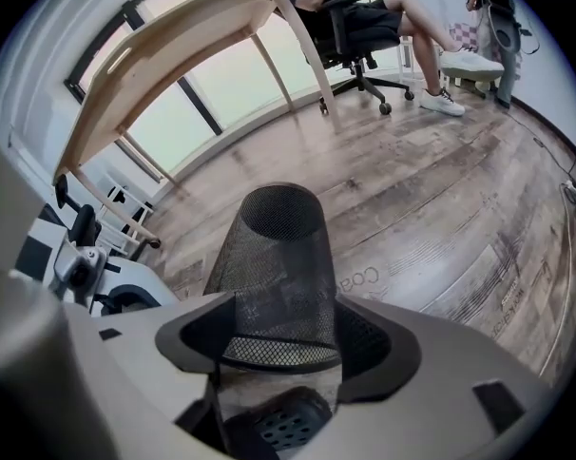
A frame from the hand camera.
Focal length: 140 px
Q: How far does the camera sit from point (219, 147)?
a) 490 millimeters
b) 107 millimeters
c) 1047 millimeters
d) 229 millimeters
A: c)
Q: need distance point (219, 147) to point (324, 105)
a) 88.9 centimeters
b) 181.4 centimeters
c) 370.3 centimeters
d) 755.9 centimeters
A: a)
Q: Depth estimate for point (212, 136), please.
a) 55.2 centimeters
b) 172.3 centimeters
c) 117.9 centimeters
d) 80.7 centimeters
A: c)
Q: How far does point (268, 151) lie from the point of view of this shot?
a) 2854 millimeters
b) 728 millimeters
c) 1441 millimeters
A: b)
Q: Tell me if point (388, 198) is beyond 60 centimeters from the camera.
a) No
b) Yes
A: a)
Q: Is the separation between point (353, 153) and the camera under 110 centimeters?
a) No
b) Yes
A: b)
